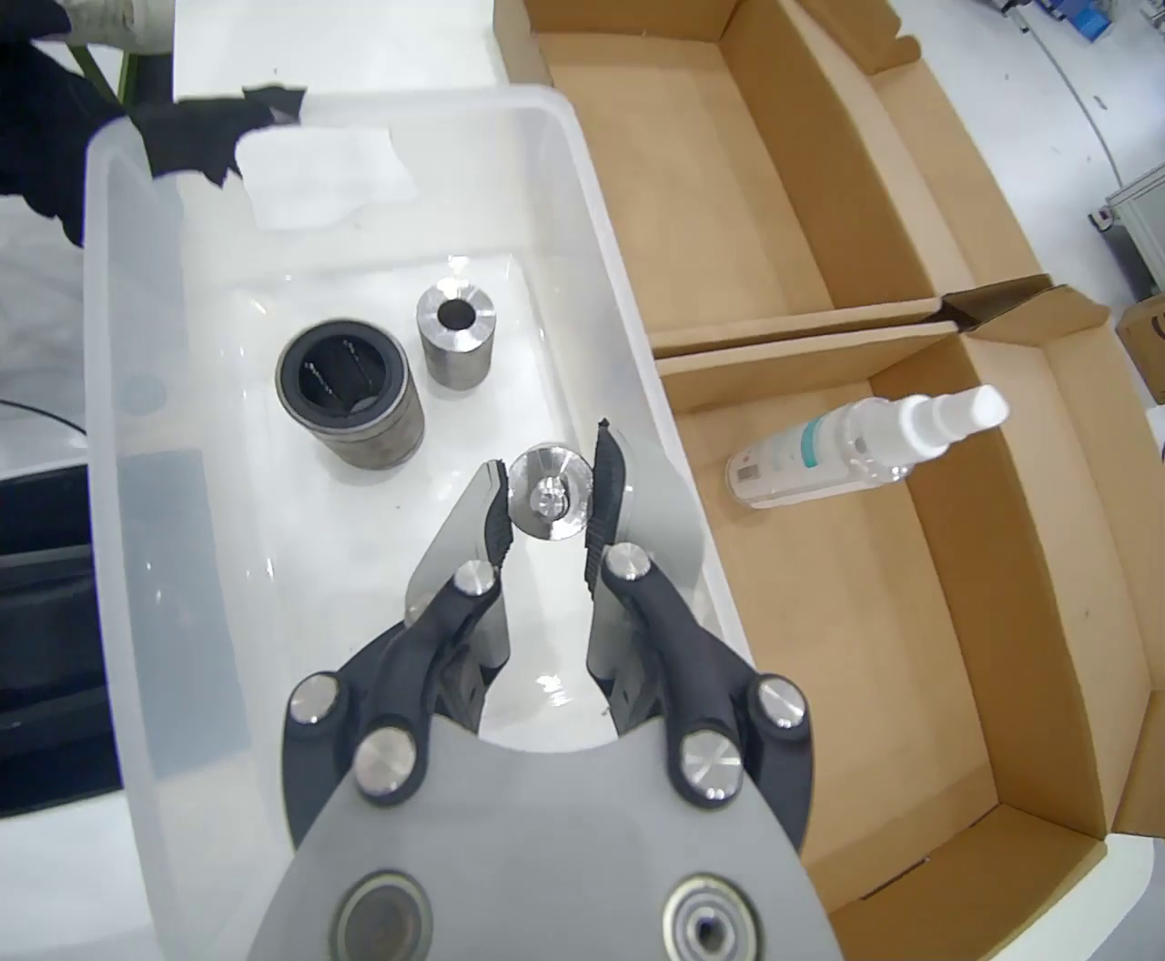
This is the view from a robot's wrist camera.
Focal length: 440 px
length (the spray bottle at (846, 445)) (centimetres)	13.7
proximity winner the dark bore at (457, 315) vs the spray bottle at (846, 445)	spray bottle
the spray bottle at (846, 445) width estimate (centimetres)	3.8
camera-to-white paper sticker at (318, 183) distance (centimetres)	19.6
